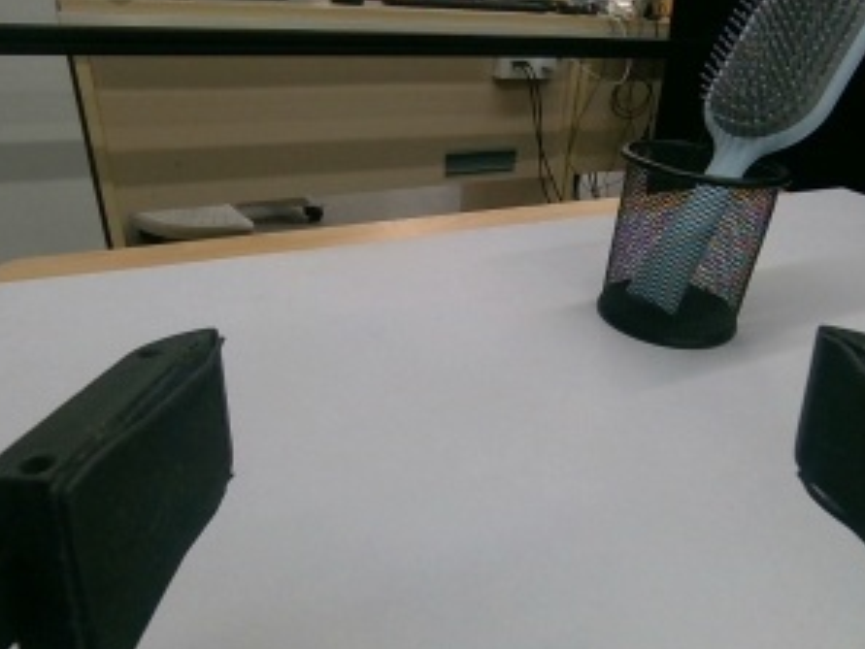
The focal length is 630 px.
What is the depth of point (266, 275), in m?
0.413
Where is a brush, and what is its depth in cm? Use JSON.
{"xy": [796, 39], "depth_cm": 33.8}
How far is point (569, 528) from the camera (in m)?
0.231
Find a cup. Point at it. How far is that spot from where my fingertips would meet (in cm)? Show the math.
Where the fingertips would meet: pixel (497, 359), depth ≈ 11.4 cm
Cup: pixel (688, 266), depth ≈ 33.9 cm
Ahead = object depth - fingertip depth = 33.9 - 11.4 = 22.5 cm
Right of the fingertips ≈ 12.2 cm
Down from the fingertips ≈ -3.5 cm
Distance = √(ahead² + right² + down²) = √(22.5² + 12.2² + (-3.5)²) = 25.8 cm
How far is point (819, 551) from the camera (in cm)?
22.7
